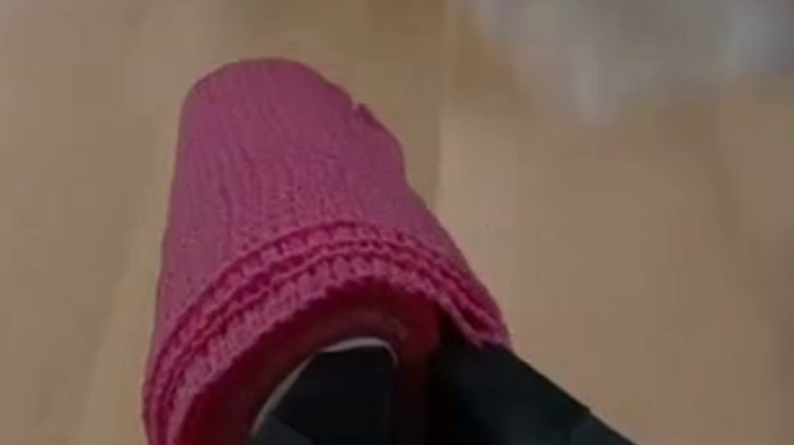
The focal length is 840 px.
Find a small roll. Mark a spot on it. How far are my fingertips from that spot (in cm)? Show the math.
Where the fingertips would meet: pixel (403, 350), depth ≈ 11.0 cm
Small roll: pixel (311, 260), depth ≈ 9.7 cm
Forward = object depth - fingertip depth = 9.7 - 11.0 = -1.3 cm
Right of the fingertips ≈ -1.2 cm
Down from the fingertips ≈ -1.3 cm
Total distance = √(forward² + right² + down²) = √((-1.3)² + (-1.2)² + (-1.3)²) = 2.2 cm
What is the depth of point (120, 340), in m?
0.331
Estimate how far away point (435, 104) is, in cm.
41.2
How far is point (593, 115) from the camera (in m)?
0.404
